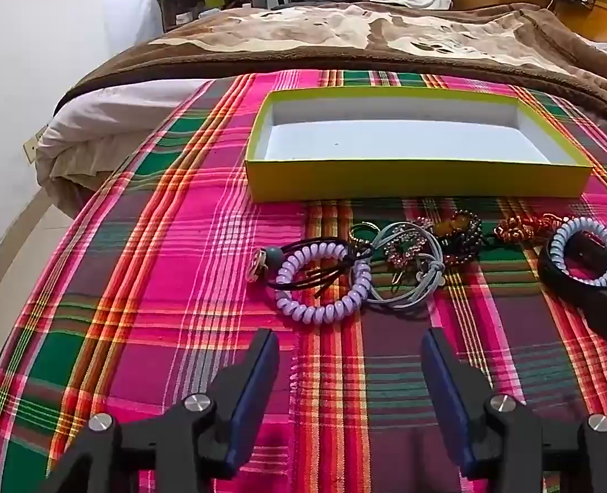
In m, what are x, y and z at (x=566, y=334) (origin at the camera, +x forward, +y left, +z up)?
(0.146, -0.144, -0.050)

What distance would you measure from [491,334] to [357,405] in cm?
7.9

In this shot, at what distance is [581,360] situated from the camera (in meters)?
0.13

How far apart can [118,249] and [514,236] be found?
268 mm

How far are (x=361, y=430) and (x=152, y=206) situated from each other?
217mm

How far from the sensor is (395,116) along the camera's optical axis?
33.1cm

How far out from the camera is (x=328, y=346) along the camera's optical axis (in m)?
0.16

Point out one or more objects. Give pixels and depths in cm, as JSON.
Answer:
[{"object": "plaid cloth", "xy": [158, 266], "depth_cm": 20.7}, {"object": "empty yellow box", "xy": [418, 184], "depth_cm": 22.6}, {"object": "blanket", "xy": [354, 36], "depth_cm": 89.2}]

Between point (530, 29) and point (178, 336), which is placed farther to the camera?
point (530, 29)

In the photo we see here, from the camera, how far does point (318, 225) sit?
0.22m

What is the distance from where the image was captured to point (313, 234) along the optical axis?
0.711 feet

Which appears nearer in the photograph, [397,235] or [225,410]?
[225,410]

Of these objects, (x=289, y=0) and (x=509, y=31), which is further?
(x=289, y=0)

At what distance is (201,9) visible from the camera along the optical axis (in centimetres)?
204.5

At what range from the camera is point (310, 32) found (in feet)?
3.03

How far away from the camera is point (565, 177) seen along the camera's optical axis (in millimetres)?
210

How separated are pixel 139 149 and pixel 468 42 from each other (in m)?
1.15

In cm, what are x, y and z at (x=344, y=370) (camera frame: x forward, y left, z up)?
(15.1, -1.8, -5.7)
